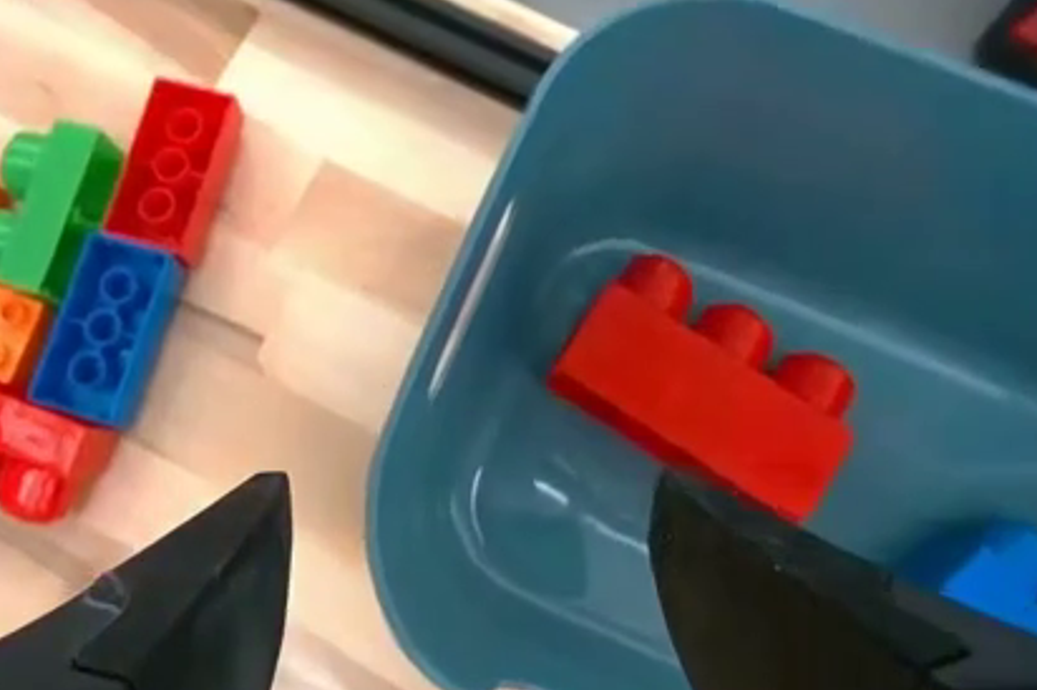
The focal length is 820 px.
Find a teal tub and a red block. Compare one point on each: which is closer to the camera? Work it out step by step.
Teal tub: pixel (492, 434), depth ≈ 30.1 cm
Red block: pixel (706, 394), depth ≈ 26.9 cm
Depths: 26.9 < 30.1
Answer: red block
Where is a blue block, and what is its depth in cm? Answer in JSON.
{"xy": [1008, 567], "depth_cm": 26.4}
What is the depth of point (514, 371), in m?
0.304
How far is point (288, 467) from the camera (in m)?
0.303
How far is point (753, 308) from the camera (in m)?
0.303
